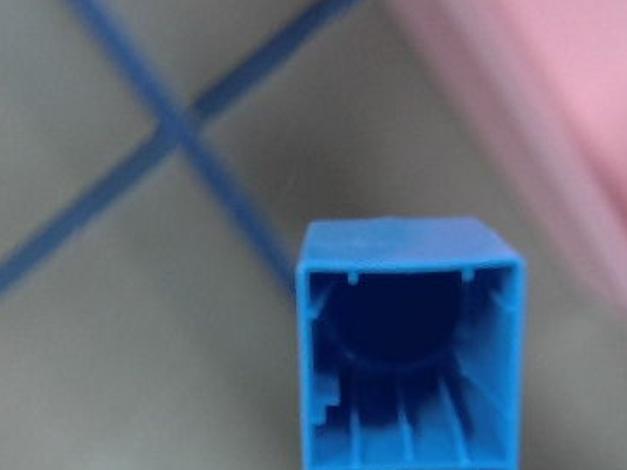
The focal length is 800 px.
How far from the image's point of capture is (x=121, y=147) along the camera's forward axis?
0.309 metres

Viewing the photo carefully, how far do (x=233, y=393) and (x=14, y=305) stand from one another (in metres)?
0.091

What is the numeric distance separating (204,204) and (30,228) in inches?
2.64

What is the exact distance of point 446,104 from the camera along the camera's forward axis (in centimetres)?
30.6

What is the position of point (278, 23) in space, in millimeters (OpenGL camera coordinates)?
(-13, 79, -307)

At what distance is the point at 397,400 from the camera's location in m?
0.142

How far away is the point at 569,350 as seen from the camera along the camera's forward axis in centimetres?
31.0

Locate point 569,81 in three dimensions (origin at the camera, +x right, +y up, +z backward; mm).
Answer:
(97, 58, -304)

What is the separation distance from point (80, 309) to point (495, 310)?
0.223 meters

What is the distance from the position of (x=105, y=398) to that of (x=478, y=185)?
0.167m

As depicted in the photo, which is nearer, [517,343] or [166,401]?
[517,343]

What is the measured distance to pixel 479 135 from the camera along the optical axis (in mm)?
306

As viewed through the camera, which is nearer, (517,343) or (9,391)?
(517,343)

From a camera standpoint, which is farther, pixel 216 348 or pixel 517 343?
pixel 216 348

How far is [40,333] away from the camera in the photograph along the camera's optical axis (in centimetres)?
31.3

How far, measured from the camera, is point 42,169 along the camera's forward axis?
12.20 inches

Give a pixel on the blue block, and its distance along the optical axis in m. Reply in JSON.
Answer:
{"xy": [410, 457], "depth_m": 0.122}

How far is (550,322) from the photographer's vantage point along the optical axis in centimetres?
31.0
